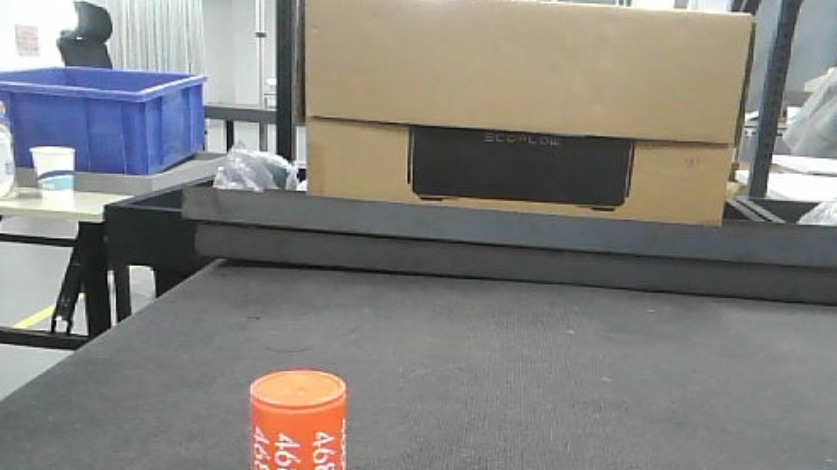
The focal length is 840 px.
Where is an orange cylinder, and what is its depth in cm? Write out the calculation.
Position in the image: (299, 462)
Opposite edges: (253, 461), (345, 461)
Size in the image = 345 - 253 = 92 px
True size ≈ 4.4 cm
Depth = focal length × true size / size in the image = 840 × 4.4 / 92 = 40.2 cm
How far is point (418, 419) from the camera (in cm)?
57.9
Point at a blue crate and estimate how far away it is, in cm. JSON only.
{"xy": [94, 114], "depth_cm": 152.2}
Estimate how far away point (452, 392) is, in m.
0.63
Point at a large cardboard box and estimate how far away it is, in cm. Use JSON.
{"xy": [522, 101], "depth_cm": 90.0}
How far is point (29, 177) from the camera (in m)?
1.56
